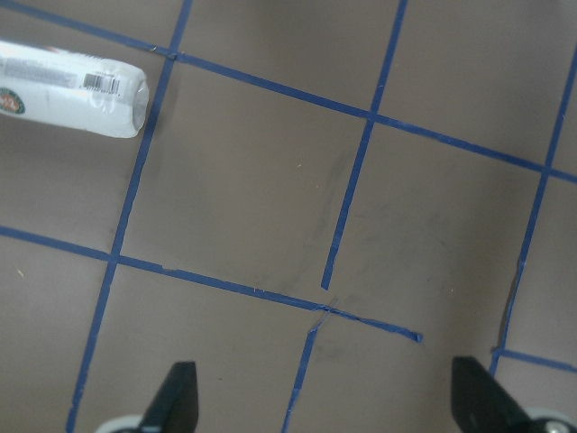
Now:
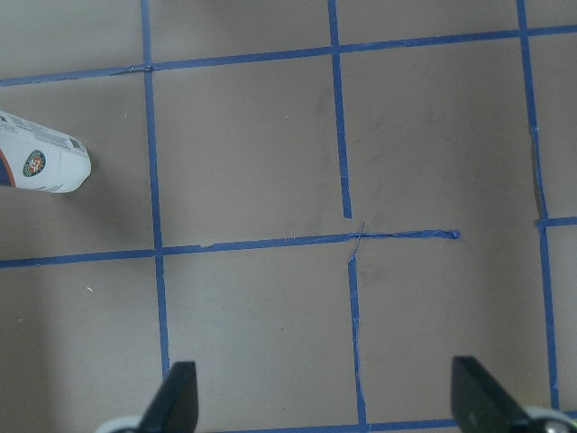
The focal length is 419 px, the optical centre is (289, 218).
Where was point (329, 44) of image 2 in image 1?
[368, 109]
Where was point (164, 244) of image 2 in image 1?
[122, 252]
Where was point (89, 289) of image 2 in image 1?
[20, 272]
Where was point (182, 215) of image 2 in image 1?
[154, 227]
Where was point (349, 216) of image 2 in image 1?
[325, 287]
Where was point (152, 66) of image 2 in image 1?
[177, 55]
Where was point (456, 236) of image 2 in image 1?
[419, 340]
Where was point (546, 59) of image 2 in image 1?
[556, 202]
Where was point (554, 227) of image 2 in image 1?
[506, 358]
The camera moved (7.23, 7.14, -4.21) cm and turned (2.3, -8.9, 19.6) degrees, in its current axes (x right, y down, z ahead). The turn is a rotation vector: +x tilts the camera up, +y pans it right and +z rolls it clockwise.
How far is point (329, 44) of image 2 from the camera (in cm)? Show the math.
In image 1: (368, 109)
Lens distortion: small
Corrected for the turn = (368, 109) rotated by (-2.3, 8.9, -19.6) degrees = (395, 91)
Shift in x = 395 - 329 = 66 px
Pixels from centre = 395 - 289 = 106 px
Depth = (focal length * move right - pixels from centre * move ahead) / shift = (419 * 7.23 - 106 * (-4.21)) / 66 = (3029.37 - (-446.26)) / 66 = 3475.63 / 66 = 52.7 cm
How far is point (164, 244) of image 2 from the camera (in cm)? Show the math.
In image 1: (122, 252)
Lens distortion: small
Corrected for the turn = (122, 252) rotated by (-2.3, 8.9, -19.6) degrees = (214, 308)
Shift in y = 308 - 244 = 64 px
Pixels from centre = 308 - 218 = 90 px
Depth = (focal length * move down - pixels from centre * move ahead) / shift = (419 * 7.14 - 90 * (-4.21)) / 64 = (2991.66 - (-378.9)) / 64 = 3370.56 / 64 = 52.7 cm
